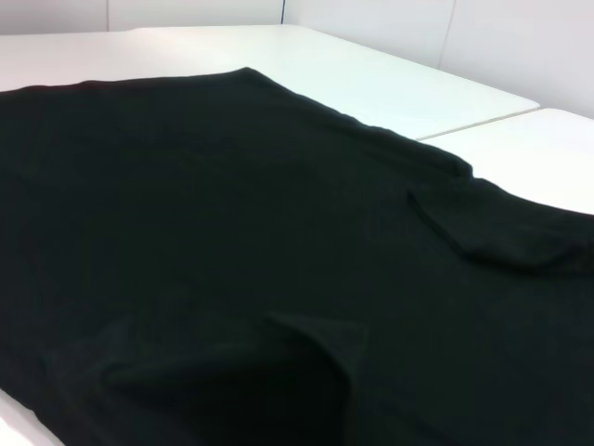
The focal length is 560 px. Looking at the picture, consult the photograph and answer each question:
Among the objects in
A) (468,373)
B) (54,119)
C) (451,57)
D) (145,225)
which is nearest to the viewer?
(468,373)

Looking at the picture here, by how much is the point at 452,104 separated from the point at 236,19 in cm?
52.3

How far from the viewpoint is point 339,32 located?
116.5 cm

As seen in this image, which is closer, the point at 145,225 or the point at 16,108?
the point at 145,225

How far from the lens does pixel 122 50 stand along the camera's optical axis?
0.832m

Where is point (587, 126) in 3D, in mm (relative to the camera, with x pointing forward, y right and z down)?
(817, 425, -142)

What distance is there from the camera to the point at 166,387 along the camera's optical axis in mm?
255

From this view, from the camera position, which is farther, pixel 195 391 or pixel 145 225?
pixel 145 225

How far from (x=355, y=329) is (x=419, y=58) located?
0.841 metres

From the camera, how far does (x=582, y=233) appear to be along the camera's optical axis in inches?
18.84

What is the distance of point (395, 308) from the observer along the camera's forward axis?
0.361 m

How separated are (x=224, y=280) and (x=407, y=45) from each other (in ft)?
2.750

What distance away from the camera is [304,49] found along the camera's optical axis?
1.016 meters

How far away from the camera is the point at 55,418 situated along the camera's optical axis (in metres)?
0.253

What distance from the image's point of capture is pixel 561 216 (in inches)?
20.19

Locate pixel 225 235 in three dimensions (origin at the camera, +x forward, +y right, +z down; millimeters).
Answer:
(412, -47, 7)

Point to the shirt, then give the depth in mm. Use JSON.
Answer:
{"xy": [279, 260], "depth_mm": 392}

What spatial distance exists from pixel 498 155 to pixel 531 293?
0.977ft
